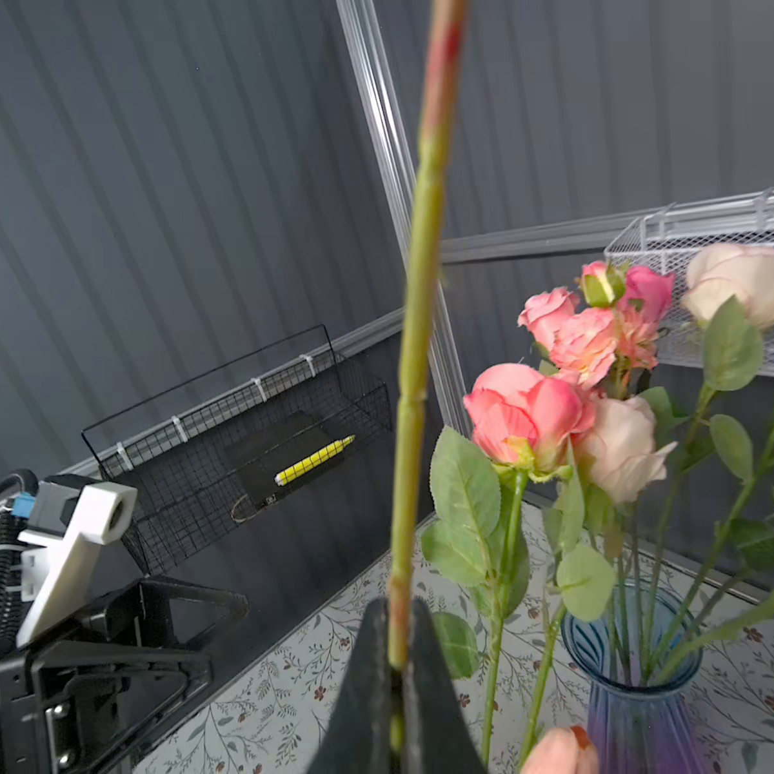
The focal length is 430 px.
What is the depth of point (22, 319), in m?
0.524
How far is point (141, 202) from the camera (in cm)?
57.9
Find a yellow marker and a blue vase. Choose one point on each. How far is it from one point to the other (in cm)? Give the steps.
Yellow marker: pixel (333, 447), depth ≈ 61.8 cm
Blue vase: pixel (638, 727), depth ≈ 34.0 cm
Offset in the image plane ≈ 32.6 cm
Depth offset = 61.8 − 34.0 = 27.8 cm
Straight-line distance = √(offset in the image plane² + depth offset²) = √(32.6² + 27.8²) = 42.8 cm
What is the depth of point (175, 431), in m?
0.619
